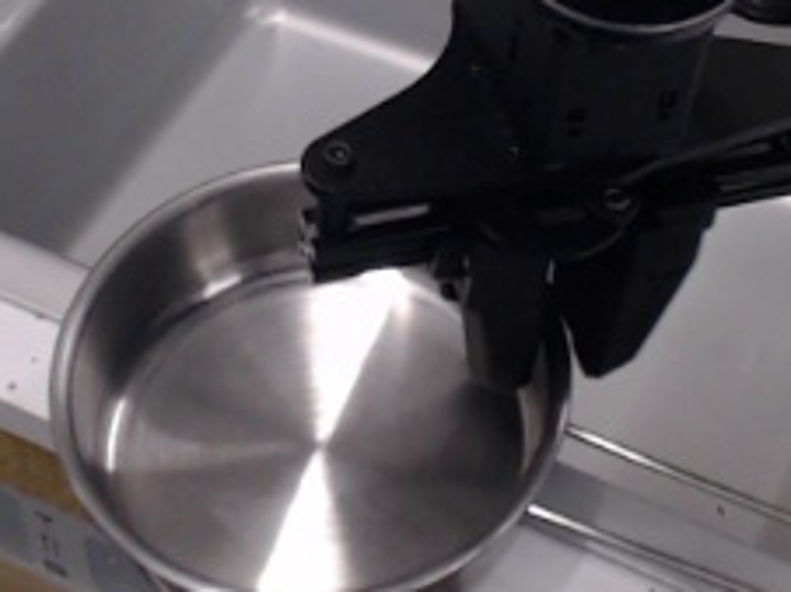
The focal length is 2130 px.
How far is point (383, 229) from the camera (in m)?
0.377
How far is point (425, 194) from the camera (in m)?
0.383
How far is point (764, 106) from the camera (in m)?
0.378
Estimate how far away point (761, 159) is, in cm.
39.4
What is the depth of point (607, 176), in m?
0.366
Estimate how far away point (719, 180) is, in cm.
39.3
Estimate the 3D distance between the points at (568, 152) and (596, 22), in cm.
3.9
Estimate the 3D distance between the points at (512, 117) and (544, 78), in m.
0.022
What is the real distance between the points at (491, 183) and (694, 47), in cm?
4.3
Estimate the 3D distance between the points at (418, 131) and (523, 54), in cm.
2.4
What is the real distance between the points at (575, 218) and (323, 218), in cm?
4.8
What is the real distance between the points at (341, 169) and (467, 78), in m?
0.031
